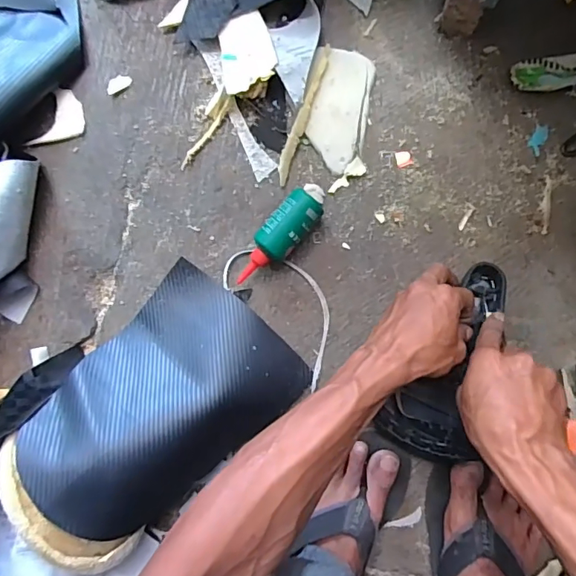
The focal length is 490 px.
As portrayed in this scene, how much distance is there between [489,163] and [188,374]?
0.408 metres

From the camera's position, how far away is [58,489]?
1.508 ft

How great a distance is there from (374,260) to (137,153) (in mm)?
295

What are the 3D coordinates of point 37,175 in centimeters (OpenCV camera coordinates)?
(-27.8, -12.5, 55.3)

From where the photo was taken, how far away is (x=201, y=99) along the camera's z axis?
21.90 inches

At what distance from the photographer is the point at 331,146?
21.43 inches

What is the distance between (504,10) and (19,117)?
1.804 ft

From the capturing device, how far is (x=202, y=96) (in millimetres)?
556

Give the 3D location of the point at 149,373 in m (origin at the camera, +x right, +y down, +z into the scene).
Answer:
(-0.148, 0.092, 0.526)

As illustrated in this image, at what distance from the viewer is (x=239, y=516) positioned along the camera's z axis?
1.118ft

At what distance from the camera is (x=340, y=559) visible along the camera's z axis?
1.598 ft

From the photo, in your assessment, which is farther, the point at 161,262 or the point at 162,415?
the point at 161,262

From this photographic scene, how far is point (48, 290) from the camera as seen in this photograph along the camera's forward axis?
22.26 inches

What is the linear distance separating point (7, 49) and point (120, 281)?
0.274 m

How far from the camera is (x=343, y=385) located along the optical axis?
40.4 cm

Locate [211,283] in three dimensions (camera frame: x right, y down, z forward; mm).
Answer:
(-86, -5, 554)

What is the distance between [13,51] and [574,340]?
0.694 meters

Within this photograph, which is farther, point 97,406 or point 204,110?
point 204,110

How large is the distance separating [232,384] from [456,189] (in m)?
0.330

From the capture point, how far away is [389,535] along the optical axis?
21.77 inches
